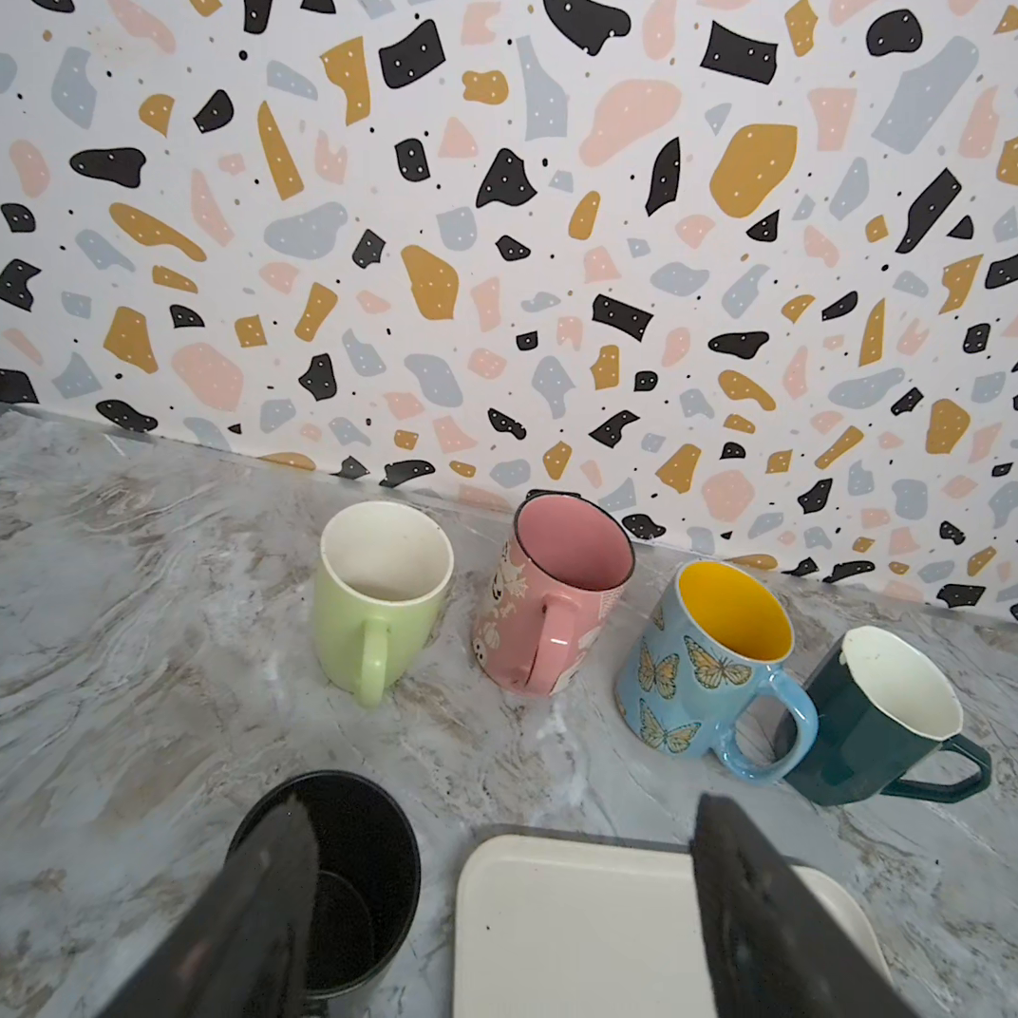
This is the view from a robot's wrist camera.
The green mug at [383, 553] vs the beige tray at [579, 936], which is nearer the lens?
beige tray
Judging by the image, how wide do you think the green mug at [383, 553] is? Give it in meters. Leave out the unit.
0.074
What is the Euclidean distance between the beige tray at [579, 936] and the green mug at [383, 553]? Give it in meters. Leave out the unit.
0.242
